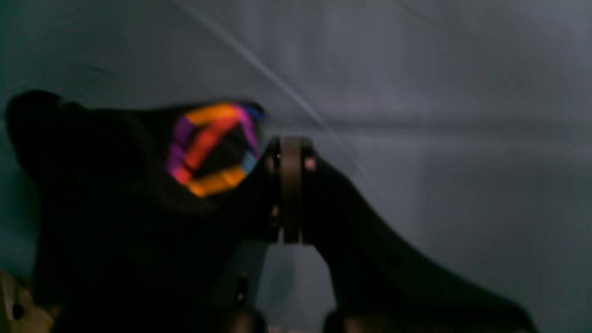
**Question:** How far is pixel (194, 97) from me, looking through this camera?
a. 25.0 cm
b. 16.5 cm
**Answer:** a. 25.0 cm

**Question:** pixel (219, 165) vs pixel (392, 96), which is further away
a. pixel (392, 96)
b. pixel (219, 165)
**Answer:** a. pixel (392, 96)

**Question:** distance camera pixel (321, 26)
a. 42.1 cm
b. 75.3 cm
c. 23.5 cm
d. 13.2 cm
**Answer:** c. 23.5 cm

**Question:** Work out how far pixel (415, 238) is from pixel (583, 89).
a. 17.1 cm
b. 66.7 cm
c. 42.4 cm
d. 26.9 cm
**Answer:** a. 17.1 cm

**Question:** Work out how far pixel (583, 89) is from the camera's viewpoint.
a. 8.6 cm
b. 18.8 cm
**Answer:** b. 18.8 cm

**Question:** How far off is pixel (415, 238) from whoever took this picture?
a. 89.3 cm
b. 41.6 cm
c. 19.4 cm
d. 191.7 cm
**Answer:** c. 19.4 cm

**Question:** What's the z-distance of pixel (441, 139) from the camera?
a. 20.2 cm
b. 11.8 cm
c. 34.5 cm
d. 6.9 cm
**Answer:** a. 20.2 cm

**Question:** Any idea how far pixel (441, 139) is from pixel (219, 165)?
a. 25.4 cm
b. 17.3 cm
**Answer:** b. 17.3 cm

